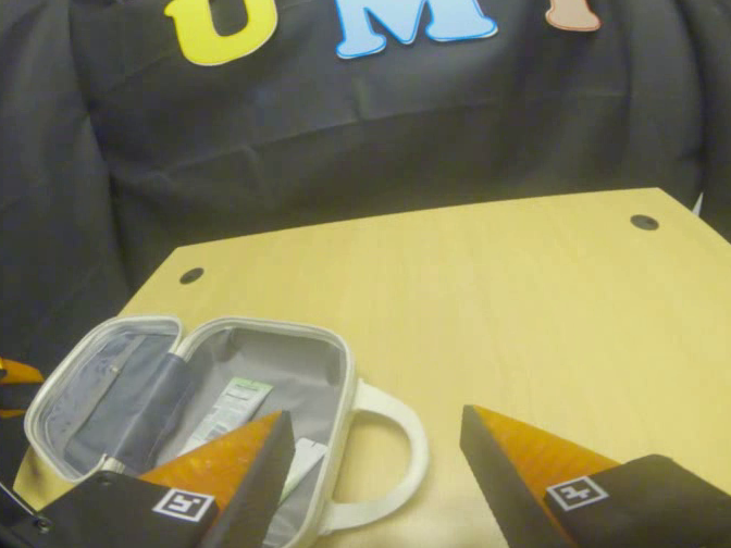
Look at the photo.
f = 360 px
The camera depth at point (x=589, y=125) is 63 cm.
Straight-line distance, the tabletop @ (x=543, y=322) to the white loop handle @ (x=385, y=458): 27 cm.
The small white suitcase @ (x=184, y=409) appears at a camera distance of 36 cm.
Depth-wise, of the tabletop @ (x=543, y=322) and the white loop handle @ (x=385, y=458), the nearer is the white loop handle.
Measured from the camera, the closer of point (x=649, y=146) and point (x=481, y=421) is point (x=481, y=421).
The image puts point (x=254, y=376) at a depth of 42 cm.
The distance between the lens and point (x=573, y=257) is 48 cm.
